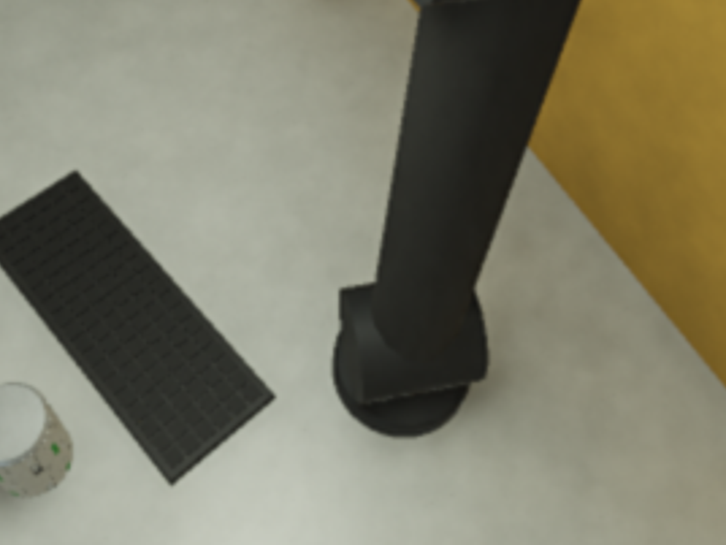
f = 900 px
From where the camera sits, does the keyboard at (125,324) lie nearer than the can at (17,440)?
No
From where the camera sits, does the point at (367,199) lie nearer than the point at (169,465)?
No
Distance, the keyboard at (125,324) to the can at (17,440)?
18.7 cm
